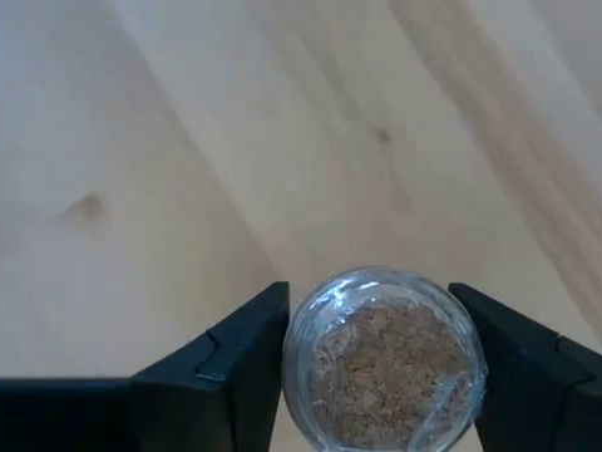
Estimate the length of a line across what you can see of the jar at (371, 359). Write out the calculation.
Real size ≈ 3.8 cm
Edges: (284, 359), (483, 359)
Size in the image = 483 - 284 = 199 px
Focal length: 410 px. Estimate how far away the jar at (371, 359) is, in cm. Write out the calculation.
Depth = focal length · real size / size in the image = 410 · 3.8 / 199 = 7.8 cm
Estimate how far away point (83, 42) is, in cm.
16.2
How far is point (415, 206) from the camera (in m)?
0.159
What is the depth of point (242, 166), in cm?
16.1
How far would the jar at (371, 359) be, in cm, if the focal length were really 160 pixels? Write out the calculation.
Depth = focal length · real size / size in the image = 160 · 3.8 / 199 = 3.1 cm
